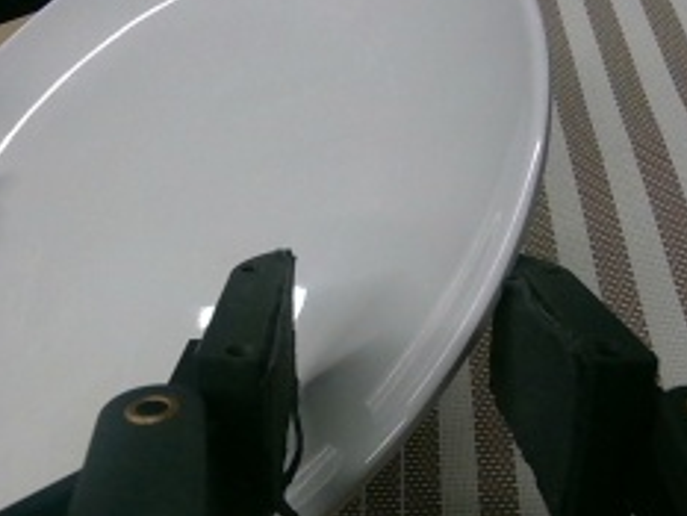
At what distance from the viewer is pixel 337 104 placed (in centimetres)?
15.7

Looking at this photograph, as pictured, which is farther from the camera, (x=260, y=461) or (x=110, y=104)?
(x=110, y=104)

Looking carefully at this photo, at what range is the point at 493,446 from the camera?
0.198m

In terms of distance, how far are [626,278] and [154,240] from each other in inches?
6.06

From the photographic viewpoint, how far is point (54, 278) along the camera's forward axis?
0.172m

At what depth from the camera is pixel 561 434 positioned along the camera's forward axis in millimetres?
74

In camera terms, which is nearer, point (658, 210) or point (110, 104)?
point (110, 104)

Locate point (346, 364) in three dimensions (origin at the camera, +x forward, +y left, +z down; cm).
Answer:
(9.9, 0.0, 1.6)

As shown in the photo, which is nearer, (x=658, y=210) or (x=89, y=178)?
(x=89, y=178)

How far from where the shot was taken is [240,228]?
15.6 centimetres

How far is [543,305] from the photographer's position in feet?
0.266

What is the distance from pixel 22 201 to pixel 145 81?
5.2 centimetres

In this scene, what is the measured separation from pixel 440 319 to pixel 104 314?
0.101m

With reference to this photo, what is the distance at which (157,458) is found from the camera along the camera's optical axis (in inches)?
2.39

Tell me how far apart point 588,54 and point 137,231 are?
21.8 cm

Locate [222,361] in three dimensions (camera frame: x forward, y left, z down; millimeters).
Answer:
(70, 13, 11)

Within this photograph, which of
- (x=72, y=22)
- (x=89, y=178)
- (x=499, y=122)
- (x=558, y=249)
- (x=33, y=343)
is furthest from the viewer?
(x=558, y=249)

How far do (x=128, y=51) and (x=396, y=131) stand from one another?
11.3 cm

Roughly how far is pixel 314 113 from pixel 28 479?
4.09 inches

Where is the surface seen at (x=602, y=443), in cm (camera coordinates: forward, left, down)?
(7.1, -2.9, 2.1)

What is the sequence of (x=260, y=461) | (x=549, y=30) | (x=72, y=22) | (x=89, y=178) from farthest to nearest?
(x=549, y=30)
(x=72, y=22)
(x=89, y=178)
(x=260, y=461)

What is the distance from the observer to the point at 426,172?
0.119m

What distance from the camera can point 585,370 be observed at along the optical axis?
0.226 ft
